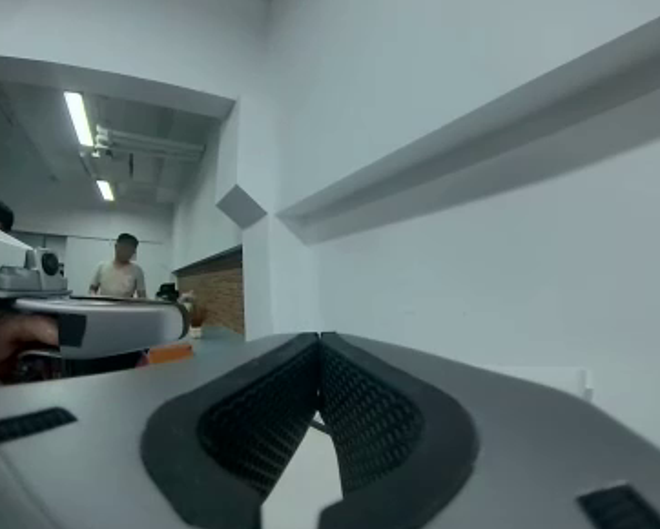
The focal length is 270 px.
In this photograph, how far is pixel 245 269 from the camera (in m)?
1.54

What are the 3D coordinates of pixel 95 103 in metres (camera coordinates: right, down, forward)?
(-2.894, -1.790, 2.287)

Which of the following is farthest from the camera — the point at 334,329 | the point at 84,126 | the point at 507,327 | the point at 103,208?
the point at 103,208

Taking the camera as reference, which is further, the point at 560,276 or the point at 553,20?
the point at 560,276

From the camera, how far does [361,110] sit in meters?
0.75

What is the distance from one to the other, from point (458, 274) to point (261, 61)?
162.8 centimetres

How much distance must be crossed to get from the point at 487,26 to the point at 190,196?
4.09 m

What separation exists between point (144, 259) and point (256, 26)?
5.65 meters

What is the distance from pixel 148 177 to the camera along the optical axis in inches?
171.25

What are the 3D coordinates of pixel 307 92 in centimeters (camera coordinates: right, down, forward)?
(-9.6, -72.3, 99.9)

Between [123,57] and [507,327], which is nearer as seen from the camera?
[507,327]

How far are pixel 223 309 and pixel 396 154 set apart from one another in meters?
2.59

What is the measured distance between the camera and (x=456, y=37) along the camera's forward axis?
462 millimetres

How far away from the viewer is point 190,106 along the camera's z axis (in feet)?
4.20

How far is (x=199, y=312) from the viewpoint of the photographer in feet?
7.03

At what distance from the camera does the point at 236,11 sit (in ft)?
4.10

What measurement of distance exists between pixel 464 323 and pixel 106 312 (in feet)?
2.53

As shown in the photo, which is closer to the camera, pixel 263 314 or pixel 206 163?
pixel 263 314

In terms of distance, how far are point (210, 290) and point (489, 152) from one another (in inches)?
128.07

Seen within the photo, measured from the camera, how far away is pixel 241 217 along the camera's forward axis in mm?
1445

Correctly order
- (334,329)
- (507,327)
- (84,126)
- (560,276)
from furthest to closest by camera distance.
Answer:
1. (84,126)
2. (334,329)
3. (507,327)
4. (560,276)

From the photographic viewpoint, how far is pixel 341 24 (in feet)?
2.55

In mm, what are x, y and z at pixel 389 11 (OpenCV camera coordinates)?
(194, -755, 598)
